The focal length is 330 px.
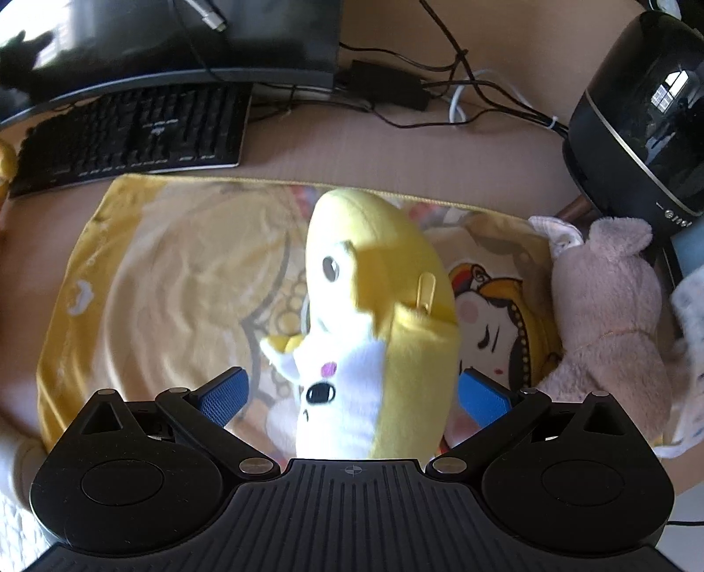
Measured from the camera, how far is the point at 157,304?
0.260 metres

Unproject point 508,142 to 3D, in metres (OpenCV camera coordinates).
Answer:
(0.221, -0.210, 0.392)

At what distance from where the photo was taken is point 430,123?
35.0 centimetres

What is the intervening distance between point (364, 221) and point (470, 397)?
120 mm

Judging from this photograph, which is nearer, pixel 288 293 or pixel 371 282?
pixel 371 282

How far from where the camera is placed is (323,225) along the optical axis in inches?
8.16

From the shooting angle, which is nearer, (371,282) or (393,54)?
(371,282)

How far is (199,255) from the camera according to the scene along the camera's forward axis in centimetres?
28.2

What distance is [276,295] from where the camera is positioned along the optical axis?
27.4 cm

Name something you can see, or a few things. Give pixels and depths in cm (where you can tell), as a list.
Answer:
- yellow printed blanket (175, 281): 27.0 cm
- speaker (647, 110)
- black keyboard (131, 131): 30.3 cm
- pinkish-brown plush bear (606, 308): 18.9 cm

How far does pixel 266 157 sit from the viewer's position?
1.120 ft

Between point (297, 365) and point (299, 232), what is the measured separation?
0.467 ft

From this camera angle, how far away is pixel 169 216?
29.7 centimetres

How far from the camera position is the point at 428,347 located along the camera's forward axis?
16.8cm

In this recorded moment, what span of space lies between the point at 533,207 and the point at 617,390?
0.257 metres

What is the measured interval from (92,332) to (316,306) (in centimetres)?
23.4

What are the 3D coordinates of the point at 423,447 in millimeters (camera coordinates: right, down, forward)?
(40, 87, 166)

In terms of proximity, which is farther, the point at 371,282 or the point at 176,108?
the point at 176,108
